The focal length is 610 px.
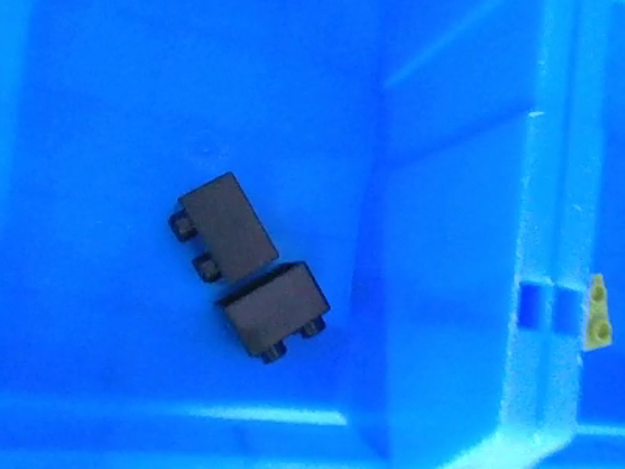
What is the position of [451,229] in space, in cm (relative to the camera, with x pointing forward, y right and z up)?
(17.4, 4.0, 0.1)

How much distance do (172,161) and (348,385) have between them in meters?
0.106

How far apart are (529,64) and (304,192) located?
10.9 cm

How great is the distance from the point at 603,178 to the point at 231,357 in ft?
0.628

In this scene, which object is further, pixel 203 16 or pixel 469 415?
pixel 203 16

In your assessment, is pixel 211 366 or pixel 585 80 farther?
pixel 211 366

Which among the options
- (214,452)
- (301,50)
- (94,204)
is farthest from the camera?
(301,50)

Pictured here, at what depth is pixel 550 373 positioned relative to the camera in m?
0.140

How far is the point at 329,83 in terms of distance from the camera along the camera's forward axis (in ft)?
0.814

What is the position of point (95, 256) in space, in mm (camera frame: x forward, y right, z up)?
(220, -75, -8)

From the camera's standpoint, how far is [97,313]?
218 mm

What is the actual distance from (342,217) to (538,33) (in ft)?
0.370

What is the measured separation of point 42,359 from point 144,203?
6.3cm

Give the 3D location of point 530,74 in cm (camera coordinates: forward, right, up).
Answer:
(15.1, 5.5, 4.0)

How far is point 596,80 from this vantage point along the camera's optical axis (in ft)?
0.495

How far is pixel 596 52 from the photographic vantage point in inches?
5.96

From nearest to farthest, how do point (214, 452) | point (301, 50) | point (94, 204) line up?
point (214, 452) < point (94, 204) < point (301, 50)

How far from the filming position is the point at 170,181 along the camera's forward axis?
0.229 m

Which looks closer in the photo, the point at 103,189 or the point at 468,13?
the point at 468,13

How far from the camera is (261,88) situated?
241 mm

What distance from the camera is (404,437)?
0.584ft

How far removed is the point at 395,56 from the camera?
0.244 meters

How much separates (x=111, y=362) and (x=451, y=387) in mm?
123
